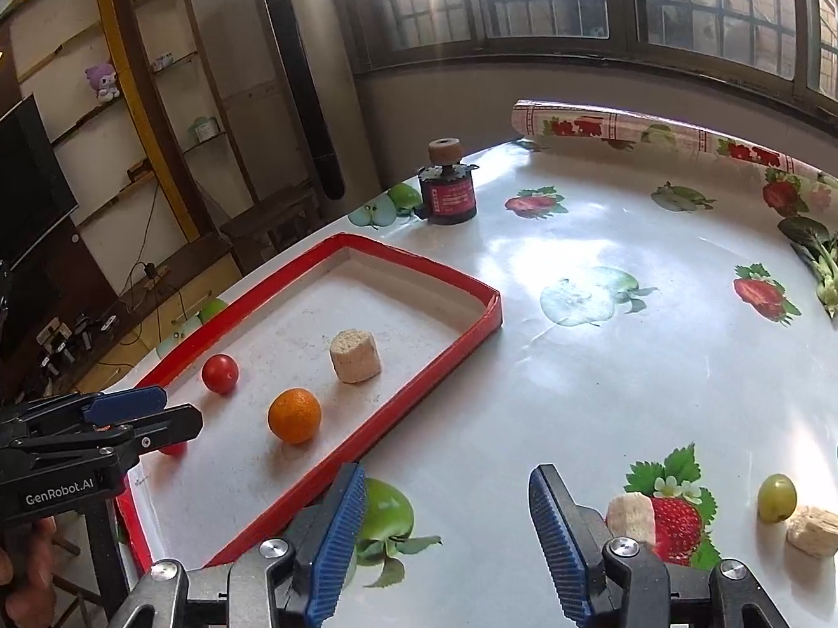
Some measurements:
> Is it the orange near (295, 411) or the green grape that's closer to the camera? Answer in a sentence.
The green grape is closer to the camera.
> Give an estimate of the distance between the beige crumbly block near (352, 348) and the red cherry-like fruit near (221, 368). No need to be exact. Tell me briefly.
Around 117 millimetres, point to point.
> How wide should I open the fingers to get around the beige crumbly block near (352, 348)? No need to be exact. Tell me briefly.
Somewhere near 31 millimetres.
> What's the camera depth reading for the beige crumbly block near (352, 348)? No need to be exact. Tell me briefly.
Around 247 millimetres.
